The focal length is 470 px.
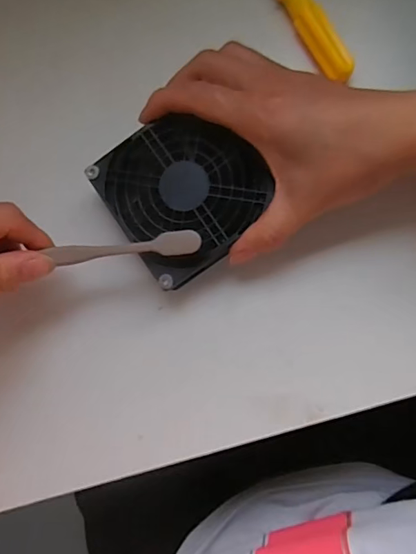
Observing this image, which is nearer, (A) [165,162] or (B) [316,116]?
(B) [316,116]

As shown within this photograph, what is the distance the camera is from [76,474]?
319 mm

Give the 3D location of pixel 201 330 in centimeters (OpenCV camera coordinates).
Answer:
(-0.5, 3.5, 31.0)

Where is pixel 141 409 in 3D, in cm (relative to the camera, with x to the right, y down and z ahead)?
(-4.4, 8.8, 31.3)

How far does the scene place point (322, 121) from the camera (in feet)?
0.77

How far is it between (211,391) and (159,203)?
125 millimetres

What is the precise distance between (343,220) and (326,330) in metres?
0.07

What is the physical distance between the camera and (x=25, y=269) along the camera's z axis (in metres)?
0.26

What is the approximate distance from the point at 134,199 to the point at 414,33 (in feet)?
1.00

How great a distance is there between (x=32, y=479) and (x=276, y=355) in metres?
0.19

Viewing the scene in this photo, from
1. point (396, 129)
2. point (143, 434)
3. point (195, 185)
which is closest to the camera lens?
point (396, 129)

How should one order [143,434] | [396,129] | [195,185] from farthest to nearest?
[143,434] → [195,185] → [396,129]

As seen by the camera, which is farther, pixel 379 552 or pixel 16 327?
pixel 16 327

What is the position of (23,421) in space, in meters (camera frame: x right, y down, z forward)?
(-0.128, 0.100, 0.325)

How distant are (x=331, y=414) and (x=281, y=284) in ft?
0.28

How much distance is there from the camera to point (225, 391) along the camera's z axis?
1.008ft

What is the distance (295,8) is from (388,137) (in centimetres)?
12.3

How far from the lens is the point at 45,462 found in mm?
322

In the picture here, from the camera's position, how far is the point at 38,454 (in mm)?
323

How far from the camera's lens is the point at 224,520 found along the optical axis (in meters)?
0.44

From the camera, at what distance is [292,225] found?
0.859 ft

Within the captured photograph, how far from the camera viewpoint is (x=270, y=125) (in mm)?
243

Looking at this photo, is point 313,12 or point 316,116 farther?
point 313,12
